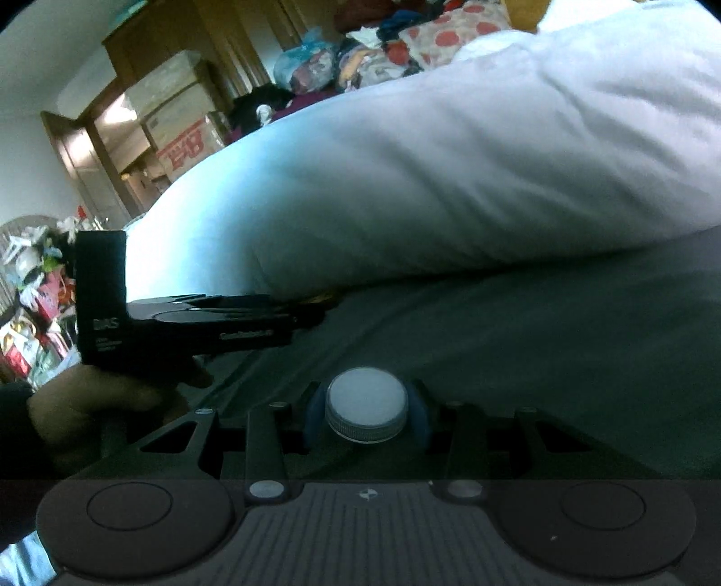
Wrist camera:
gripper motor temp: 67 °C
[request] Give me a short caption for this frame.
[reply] A gripper lines up on a white cap over a dark bed, with a hand holding a black device off to the left.
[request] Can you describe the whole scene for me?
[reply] A black two-jaw gripper is over a dark grey sheet with a round white cap between its fingers. A hand holds a black device on the left, and a big puffy white bedding item lies across the bed behind. Further back there are piled clothes and bags, boxes, wooden furniture and a heap of clutter.
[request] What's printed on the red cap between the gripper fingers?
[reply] The cap there is white, not red, and its top looks plain.
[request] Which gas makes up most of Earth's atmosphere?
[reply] Nitrogen
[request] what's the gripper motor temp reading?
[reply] The gripper motor is reading 67 °C.
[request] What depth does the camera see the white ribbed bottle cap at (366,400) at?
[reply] 0.124 m
